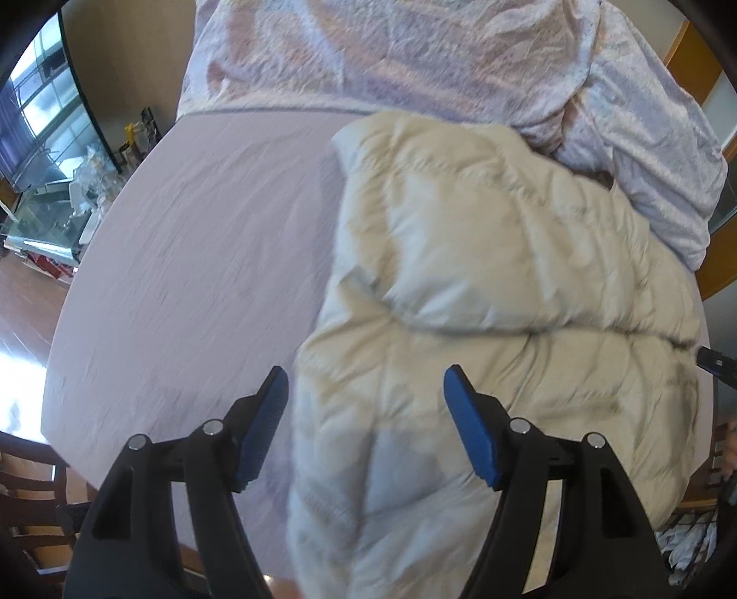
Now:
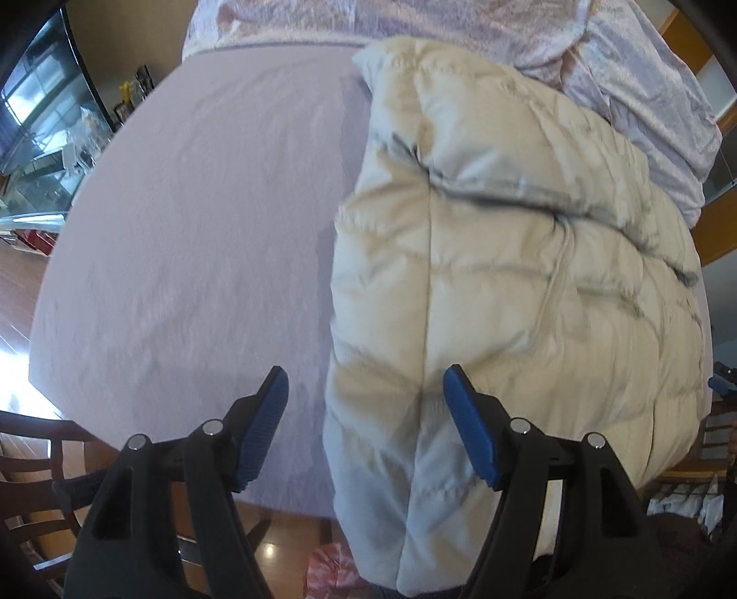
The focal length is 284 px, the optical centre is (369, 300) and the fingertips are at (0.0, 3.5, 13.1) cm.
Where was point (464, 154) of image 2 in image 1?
[427, 288]
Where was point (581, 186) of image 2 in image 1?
[562, 299]
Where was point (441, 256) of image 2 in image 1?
[390, 402]
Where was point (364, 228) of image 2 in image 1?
[320, 370]
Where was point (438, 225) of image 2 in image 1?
[392, 366]
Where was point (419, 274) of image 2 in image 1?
[365, 423]
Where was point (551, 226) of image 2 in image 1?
[521, 348]
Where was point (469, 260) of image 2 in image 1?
[417, 404]
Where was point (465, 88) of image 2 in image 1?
[440, 194]
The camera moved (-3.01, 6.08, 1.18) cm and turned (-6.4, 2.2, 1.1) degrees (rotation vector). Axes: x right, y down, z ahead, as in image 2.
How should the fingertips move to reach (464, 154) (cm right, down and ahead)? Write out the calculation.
Match in image 1: (427, 288)
Lens distortion: too large to triangulate
Depth by eye ~ 14.4 cm
Right of the camera ~ 5.6 cm
Down from the camera ~ -8.6 cm
From the fingertips = (right, down, depth) - fingertips = (5.6, -8.6, 14.4) - (0.0, 3.5, 13.1) = (5.6, -12.1, 1.3) cm
Is that point where the fingertips would close? no
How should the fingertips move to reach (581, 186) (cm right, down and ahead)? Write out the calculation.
Match in image 1: (562, 299)
Lens distortion: too large to triangulate
Depth by eye ~ 14.7 cm
Right of the camera ~ 15.1 cm
Down from the camera ~ -8.1 cm
From the fingertips = (right, down, depth) - fingertips = (15.1, -8.1, 14.7) - (0.0, 3.5, 13.1) = (15.1, -11.6, 1.6) cm
Is that point where the fingertips would close? no
